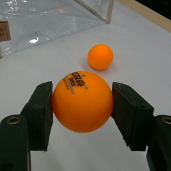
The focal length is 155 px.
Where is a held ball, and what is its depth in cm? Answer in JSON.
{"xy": [82, 101], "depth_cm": 6.9}
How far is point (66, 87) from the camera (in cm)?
7.4
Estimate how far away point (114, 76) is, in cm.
24.7
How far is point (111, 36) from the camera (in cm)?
31.2
